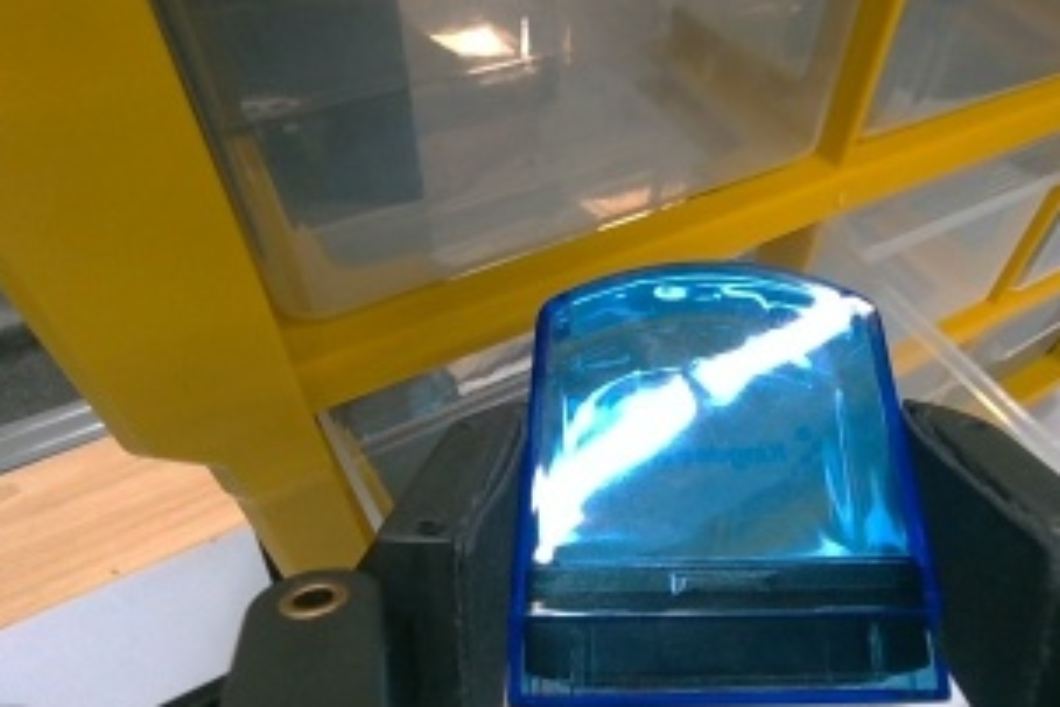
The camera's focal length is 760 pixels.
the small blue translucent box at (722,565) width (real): 5cm.
